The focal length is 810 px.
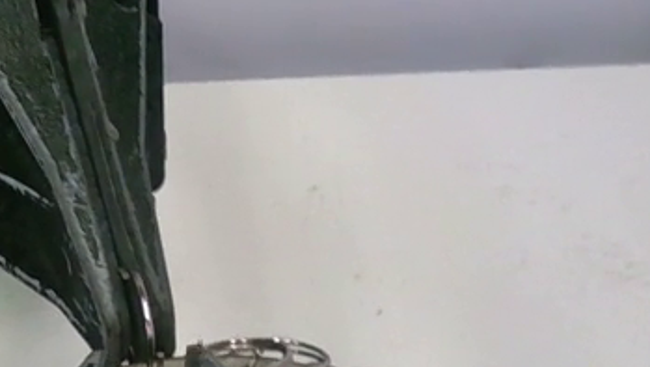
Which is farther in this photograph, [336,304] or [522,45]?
[522,45]

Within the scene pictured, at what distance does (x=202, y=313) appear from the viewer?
55.3 centimetres

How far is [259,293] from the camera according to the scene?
0.57m

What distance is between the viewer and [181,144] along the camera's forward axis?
2.267 feet

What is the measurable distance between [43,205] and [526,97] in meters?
0.68

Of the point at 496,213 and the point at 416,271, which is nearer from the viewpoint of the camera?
the point at 416,271

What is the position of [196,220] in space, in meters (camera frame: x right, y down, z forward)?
(-0.101, 0.029, 0.622)

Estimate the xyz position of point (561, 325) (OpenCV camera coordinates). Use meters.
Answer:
(0.160, 0.100, 0.596)

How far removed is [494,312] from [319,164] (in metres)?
0.19

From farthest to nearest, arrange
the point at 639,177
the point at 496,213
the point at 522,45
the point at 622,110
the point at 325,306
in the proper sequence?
the point at 522,45 → the point at 622,110 → the point at 639,177 → the point at 496,213 → the point at 325,306

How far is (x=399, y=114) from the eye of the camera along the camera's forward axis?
76.4cm

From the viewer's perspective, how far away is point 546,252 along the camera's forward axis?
0.65m

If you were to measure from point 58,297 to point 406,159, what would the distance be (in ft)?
1.83

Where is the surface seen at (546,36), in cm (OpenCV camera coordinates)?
(21.5, -14.5, 89.2)

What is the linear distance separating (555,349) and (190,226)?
0.27m

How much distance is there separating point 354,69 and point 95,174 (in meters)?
0.71

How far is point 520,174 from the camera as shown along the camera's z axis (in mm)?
720

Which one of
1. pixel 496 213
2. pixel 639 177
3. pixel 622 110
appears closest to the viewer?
pixel 496 213

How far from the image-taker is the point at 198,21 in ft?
2.59

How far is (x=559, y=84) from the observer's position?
833 millimetres

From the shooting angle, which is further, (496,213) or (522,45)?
(522,45)

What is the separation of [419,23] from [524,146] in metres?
0.18

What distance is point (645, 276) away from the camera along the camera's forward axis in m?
0.65
